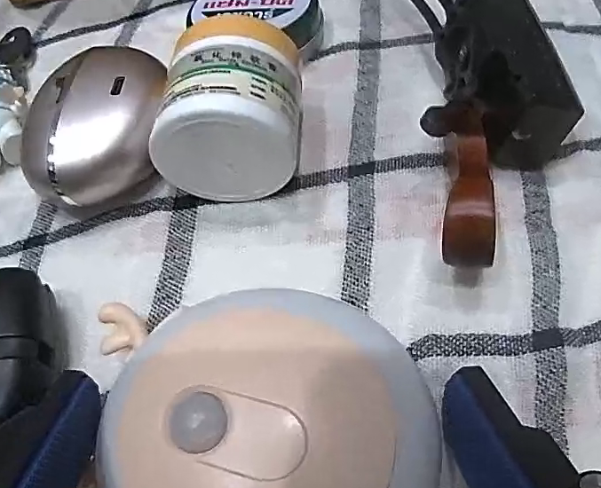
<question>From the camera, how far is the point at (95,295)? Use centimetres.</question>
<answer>15</answer>
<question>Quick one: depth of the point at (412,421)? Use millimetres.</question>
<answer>95</answer>
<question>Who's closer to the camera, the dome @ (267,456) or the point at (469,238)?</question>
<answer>dome @ (267,456)</answer>
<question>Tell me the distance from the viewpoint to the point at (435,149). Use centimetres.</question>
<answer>16</answer>
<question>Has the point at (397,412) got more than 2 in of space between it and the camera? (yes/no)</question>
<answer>Yes.</answer>
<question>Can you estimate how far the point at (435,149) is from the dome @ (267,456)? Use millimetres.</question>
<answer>105</answer>
